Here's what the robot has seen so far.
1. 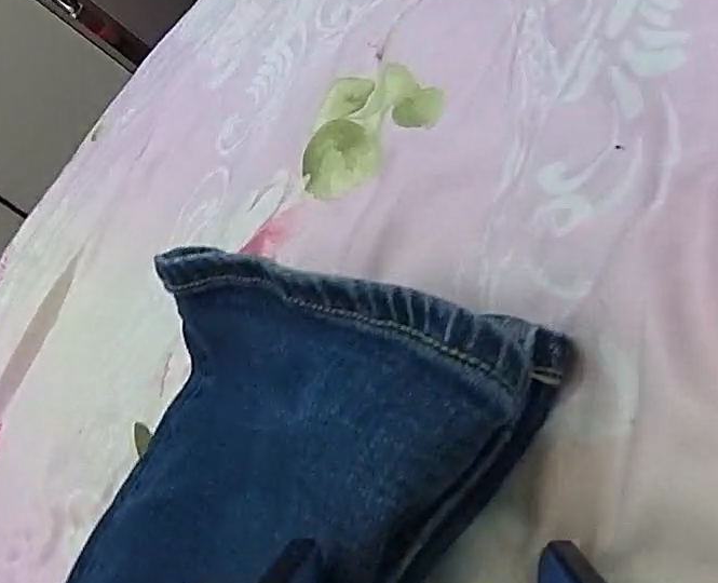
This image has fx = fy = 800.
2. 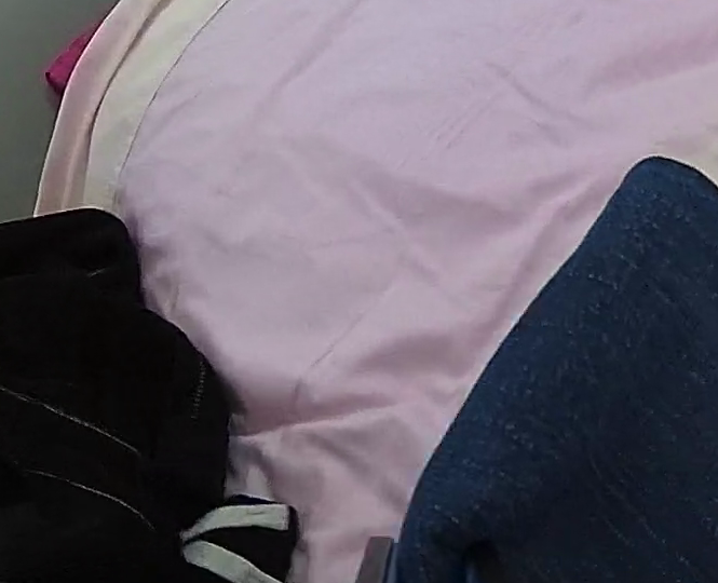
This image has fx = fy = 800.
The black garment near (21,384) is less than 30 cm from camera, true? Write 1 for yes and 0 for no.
0
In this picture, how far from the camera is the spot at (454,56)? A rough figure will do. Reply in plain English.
From where the picture was taken, the spot at (454,56) is about 50 cm away.
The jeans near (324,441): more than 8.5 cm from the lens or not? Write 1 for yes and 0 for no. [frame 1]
1
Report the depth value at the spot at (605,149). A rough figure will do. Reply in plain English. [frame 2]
In camera coordinates, the spot at (605,149) has a depth of 45 cm.
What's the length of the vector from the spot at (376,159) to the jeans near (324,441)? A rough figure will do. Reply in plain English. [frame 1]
The spot at (376,159) and the jeans near (324,441) sit about 15 cm from each other.
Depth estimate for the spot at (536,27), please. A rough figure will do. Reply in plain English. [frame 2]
The distance from the camera to the spot at (536,27) is 50 cm.
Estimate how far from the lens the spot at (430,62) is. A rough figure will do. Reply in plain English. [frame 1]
The spot at (430,62) has a depth from the camera of 31 cm.
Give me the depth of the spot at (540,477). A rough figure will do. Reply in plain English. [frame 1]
The camera's distance to the spot at (540,477) comes out to 16 cm.
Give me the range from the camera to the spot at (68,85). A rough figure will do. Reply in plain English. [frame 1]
The spot at (68,85) has a depth from the camera of 177 cm.
